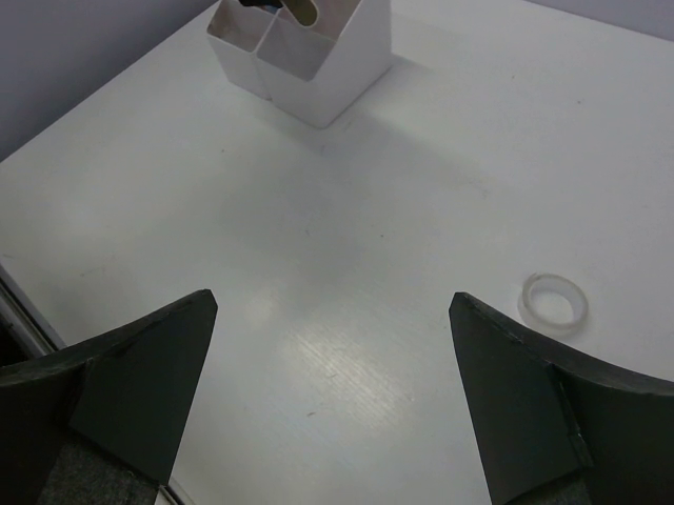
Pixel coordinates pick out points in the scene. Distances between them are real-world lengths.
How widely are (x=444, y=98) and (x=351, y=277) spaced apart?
257 mm

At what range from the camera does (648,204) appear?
1.278ft

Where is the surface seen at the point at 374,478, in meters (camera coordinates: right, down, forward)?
(0.021, 0.174, 0.311)

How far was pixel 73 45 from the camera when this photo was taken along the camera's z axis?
59.1cm

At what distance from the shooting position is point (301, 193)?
0.46 meters

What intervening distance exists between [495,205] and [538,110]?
5.60 inches

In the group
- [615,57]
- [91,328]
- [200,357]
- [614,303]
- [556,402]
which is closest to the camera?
[556,402]

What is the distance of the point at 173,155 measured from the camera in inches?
20.17

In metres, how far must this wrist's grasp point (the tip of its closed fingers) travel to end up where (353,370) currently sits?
0.22

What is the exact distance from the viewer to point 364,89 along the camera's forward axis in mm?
513

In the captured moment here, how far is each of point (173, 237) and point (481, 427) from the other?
0.41m

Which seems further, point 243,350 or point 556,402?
point 243,350

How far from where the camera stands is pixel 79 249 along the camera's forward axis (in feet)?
1.51

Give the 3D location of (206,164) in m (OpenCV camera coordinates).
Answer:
(-0.168, -0.102, 0.496)

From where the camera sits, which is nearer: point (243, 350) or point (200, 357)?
point (200, 357)

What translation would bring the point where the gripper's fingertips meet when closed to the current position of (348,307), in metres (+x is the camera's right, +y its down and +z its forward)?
(0.008, 0.034, 0.232)

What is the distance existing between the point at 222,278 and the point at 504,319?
34.7 centimetres

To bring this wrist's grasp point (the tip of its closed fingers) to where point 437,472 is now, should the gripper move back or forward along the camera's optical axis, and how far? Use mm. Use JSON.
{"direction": "forward", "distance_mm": 158}

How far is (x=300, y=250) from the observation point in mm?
418

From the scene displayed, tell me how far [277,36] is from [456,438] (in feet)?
1.50

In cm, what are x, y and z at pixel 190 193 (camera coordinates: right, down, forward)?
(-18.1, -6.6, 47.8)

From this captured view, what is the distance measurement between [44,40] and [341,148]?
45.4cm

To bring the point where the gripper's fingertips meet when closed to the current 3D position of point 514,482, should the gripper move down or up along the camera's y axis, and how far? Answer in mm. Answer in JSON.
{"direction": "down", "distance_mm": 34}

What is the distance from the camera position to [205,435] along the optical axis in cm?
34.5

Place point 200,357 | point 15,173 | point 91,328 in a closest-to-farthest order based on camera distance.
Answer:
point 200,357 → point 91,328 → point 15,173

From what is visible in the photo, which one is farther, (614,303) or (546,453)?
(614,303)

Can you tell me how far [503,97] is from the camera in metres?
0.48
